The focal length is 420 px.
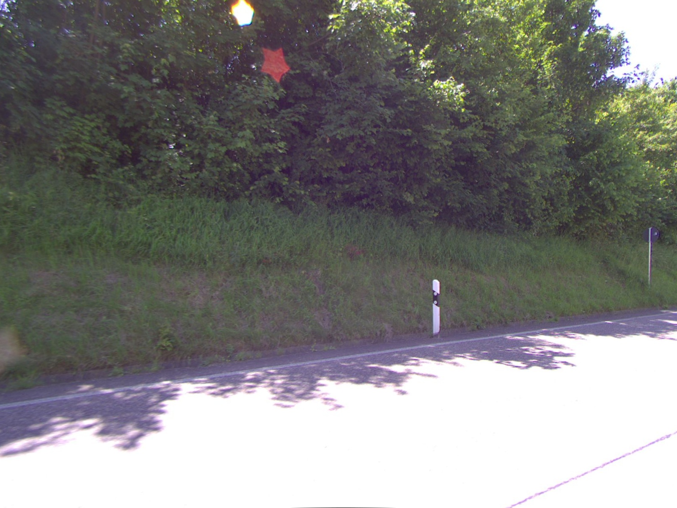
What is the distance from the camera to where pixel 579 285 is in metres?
13.8

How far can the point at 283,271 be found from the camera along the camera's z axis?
329 inches

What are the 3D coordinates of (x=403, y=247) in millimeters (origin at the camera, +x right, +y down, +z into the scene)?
(1671, -155, 10719)

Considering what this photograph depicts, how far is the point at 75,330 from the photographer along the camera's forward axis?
567cm

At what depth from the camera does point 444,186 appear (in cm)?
1201

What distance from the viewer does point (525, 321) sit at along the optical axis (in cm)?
1062

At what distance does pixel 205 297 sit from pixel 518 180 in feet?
40.6

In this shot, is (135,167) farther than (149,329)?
Yes

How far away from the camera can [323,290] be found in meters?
8.32

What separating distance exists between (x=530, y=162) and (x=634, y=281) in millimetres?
7151

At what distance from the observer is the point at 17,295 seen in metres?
5.63

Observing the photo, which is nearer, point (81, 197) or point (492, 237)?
point (81, 197)

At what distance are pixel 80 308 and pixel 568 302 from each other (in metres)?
12.2

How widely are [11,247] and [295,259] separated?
15.3 feet

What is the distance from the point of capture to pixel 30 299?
18.7 ft

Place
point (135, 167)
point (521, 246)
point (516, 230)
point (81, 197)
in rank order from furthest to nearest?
point (516, 230)
point (521, 246)
point (135, 167)
point (81, 197)

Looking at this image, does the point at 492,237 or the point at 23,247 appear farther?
the point at 492,237

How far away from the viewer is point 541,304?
454 inches

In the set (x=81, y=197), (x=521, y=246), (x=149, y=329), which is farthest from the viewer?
(x=521, y=246)

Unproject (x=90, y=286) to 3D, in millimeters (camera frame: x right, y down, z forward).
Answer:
(-3687, 469, 6266)

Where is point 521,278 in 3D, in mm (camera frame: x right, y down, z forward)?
(5529, 705, 12522)

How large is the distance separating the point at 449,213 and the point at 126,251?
9.76 meters

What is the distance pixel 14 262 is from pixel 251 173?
18.3 feet
